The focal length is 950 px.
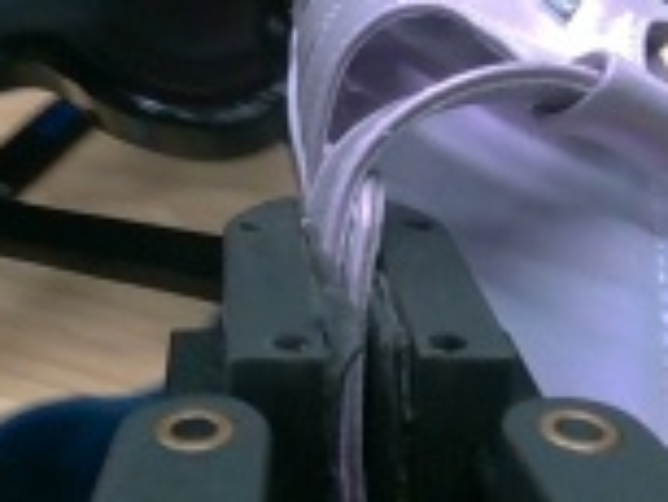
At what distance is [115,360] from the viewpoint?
379 mm

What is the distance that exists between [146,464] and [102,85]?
0.289m

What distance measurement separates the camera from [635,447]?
0.233 feet

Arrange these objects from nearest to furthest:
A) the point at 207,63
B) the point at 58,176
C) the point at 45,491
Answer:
the point at 45,491
the point at 207,63
the point at 58,176

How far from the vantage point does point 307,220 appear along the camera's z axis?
0.353 feet

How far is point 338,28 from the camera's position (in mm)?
132

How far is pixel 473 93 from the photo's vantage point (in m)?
0.106

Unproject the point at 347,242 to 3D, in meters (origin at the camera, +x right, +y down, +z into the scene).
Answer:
(0.001, -0.001, 0.099)

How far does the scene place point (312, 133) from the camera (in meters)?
0.135

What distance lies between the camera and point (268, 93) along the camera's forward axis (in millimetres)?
305

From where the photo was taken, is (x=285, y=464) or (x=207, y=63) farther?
(x=207, y=63)

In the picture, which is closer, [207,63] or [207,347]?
[207,347]

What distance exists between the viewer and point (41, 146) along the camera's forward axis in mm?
514

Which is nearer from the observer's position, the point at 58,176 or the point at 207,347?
the point at 207,347

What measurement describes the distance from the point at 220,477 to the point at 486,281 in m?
0.072

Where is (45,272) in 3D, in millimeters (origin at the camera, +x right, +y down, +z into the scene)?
(-136, 10, 437)

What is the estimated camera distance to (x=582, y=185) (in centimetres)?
13.0

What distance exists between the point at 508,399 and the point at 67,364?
1.084 ft

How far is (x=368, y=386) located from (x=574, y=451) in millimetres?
23

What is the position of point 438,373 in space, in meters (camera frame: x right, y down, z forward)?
(0.008, 0.010, 0.077)

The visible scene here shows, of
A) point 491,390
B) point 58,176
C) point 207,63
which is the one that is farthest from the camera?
point 58,176

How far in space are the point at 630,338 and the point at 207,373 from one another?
0.197ft

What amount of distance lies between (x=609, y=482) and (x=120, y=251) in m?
0.369
